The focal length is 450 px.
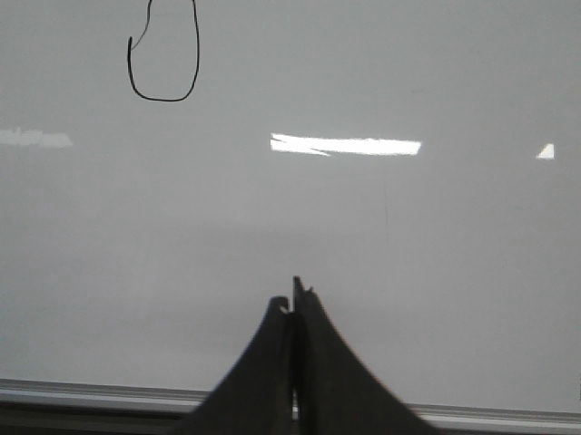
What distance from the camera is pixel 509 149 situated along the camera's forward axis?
336mm

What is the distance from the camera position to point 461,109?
33.9 cm

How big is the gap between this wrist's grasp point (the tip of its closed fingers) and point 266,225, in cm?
23.1

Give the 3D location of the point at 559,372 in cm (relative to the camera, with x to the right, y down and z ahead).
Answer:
(20.1, 12.2, 33.4)

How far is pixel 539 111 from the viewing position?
1.101ft

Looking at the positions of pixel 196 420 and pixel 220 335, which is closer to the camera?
pixel 196 420

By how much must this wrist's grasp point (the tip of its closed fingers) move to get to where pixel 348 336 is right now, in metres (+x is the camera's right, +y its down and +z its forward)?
(0.043, 0.067, 0.225)

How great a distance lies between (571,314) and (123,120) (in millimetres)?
370

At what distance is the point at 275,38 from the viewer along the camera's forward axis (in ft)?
1.144

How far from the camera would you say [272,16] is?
1.145ft

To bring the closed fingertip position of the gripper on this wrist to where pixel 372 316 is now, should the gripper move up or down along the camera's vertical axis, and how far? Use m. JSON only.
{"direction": "down", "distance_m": 0.052}

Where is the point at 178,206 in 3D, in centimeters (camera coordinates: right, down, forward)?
(-8.6, -0.1, 35.2)

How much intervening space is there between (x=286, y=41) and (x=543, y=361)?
30.9 cm

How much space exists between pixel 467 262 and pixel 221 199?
0.632ft

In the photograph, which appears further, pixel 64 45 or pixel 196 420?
pixel 64 45

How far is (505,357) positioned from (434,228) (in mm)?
109

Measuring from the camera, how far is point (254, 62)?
1.146 feet

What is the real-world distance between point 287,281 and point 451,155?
6.18 inches

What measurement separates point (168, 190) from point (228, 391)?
11.62 inches

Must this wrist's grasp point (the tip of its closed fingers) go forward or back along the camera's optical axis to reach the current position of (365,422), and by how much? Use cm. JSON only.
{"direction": "back", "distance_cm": 5.4}

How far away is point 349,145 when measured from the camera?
1.128 feet

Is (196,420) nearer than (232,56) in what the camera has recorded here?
Yes

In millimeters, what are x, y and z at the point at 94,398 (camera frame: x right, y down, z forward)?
(-154, 153, 360)

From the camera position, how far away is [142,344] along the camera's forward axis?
354mm

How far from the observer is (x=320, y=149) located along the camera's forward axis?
0.345 m
